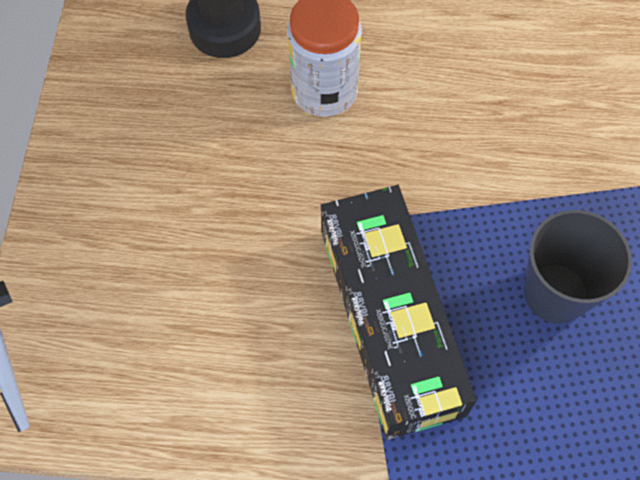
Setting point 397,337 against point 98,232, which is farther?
point 98,232

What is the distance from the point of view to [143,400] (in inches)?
32.21

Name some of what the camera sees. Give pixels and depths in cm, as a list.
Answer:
- cup (574,265): 85.4 cm
- box (395,313): 78.5 cm

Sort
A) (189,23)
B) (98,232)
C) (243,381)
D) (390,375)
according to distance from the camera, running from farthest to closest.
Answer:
1. (189,23)
2. (98,232)
3. (243,381)
4. (390,375)

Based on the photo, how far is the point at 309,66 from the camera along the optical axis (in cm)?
86.0

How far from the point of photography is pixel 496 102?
0.948 metres

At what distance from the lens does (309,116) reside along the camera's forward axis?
0.942 metres

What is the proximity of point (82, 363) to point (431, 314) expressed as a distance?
1.071ft

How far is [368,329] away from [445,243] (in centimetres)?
14.9

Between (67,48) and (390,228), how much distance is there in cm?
42.7

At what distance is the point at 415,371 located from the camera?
2.503 feet

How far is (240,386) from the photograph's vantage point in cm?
82.3

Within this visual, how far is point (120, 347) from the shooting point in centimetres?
83.9

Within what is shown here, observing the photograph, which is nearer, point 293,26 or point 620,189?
point 293,26

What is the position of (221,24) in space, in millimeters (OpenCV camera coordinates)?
(-104, -227, 943)

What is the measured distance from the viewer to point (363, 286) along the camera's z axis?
79.5 centimetres

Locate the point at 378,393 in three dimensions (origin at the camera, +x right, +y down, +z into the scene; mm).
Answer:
(50, 132, 770)

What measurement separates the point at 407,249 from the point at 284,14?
13.46 inches
